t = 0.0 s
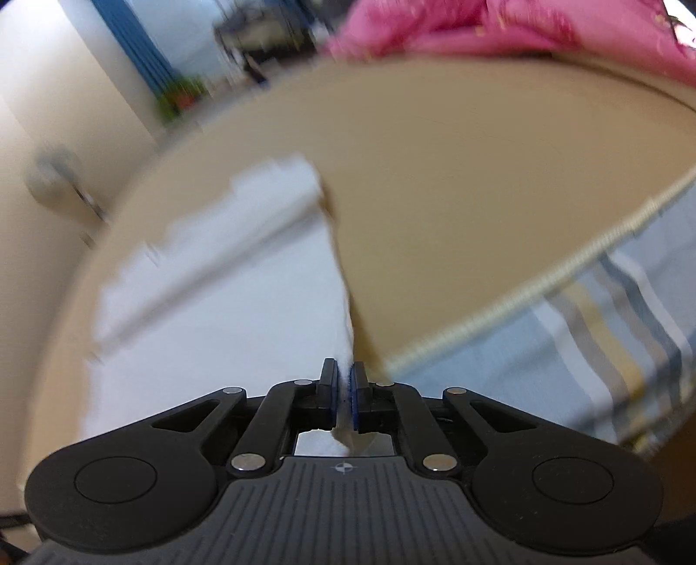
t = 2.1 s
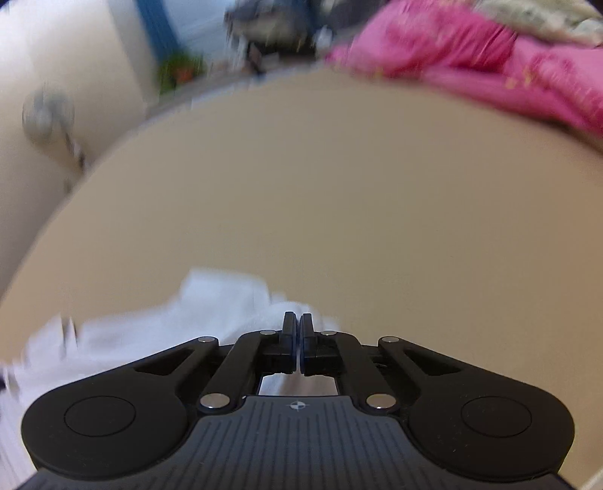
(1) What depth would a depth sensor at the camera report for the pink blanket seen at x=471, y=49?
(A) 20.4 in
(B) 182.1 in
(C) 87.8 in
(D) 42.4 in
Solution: (A)
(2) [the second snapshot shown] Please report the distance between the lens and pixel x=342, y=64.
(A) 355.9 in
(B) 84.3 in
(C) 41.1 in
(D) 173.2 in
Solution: (C)
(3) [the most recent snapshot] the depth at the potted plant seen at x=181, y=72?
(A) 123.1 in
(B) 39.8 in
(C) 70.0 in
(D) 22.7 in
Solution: (C)
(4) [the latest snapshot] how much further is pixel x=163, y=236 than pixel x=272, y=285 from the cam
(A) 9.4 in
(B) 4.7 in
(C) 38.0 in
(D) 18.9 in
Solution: (B)
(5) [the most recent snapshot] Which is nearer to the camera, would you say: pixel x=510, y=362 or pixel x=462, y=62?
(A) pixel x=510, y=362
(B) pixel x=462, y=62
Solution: (A)
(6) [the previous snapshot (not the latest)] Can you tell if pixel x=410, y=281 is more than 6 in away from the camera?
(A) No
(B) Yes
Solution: (B)
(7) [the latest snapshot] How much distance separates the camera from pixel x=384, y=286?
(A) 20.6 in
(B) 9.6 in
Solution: (B)
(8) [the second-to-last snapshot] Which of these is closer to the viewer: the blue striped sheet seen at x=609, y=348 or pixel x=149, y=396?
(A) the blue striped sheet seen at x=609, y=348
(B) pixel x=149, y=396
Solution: (A)
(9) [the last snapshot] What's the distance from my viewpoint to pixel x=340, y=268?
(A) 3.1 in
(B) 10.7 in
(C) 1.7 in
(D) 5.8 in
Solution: (B)
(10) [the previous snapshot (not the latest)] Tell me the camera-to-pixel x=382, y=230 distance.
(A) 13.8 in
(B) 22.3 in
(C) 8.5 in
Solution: (A)
